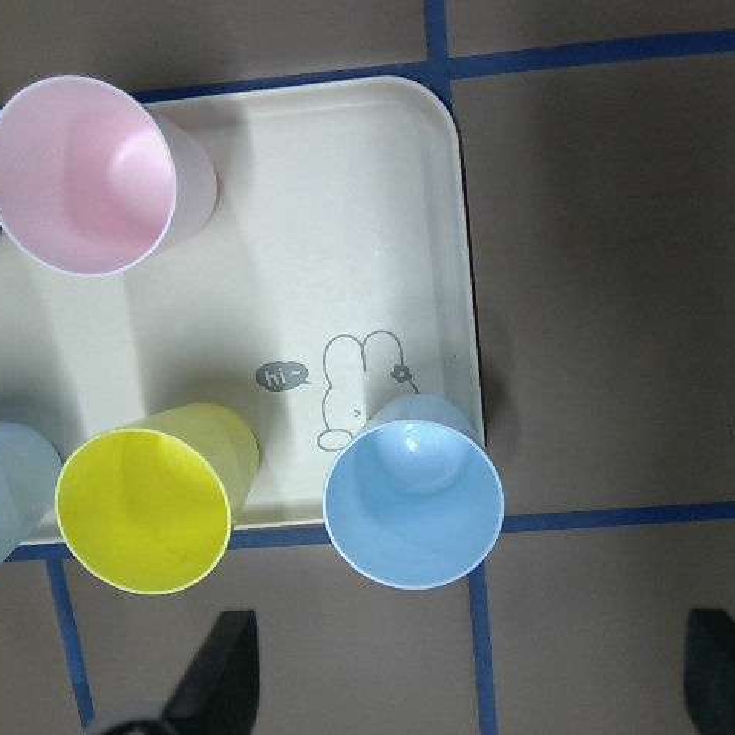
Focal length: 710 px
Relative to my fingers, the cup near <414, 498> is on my left.
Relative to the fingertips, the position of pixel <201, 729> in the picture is lower.
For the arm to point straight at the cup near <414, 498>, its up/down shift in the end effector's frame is 1.4 inches down.
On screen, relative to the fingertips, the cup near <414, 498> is higher.
